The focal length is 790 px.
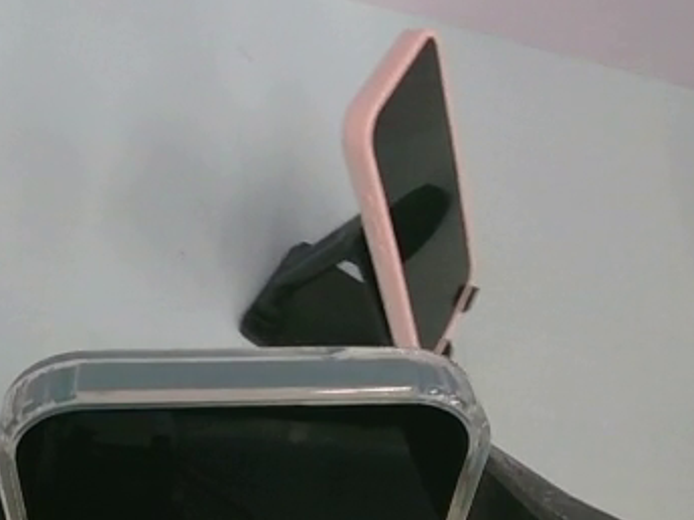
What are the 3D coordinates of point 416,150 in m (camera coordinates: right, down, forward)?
(0.028, -0.045, 0.341)

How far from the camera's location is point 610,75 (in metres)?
0.656

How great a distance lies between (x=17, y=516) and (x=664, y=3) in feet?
1.988

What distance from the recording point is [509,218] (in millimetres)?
548

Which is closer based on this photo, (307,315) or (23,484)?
(23,484)

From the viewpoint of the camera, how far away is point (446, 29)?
61.9cm

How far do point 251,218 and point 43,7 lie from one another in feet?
0.644

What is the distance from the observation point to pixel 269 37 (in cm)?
55.7

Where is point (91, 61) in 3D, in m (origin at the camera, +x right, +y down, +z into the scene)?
(-0.162, -0.125, 0.497)

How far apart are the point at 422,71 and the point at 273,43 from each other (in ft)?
0.808

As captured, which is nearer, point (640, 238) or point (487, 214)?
point (487, 214)

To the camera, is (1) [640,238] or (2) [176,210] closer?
(2) [176,210]

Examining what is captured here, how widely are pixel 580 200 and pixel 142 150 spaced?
304 mm

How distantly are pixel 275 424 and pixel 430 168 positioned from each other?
10.16 inches

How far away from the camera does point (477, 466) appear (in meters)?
0.121

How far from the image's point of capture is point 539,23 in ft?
2.040

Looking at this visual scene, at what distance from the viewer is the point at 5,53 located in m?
0.478

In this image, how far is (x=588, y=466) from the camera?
0.474 metres

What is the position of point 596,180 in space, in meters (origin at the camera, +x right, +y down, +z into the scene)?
(0.175, -0.055, 0.594)

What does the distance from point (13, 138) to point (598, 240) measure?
38.8 cm

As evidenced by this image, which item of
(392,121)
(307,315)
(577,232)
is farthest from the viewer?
(577,232)

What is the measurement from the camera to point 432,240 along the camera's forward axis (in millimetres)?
375

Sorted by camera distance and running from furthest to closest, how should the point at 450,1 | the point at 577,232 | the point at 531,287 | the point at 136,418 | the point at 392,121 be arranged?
the point at 450,1 > the point at 577,232 > the point at 531,287 > the point at 392,121 > the point at 136,418
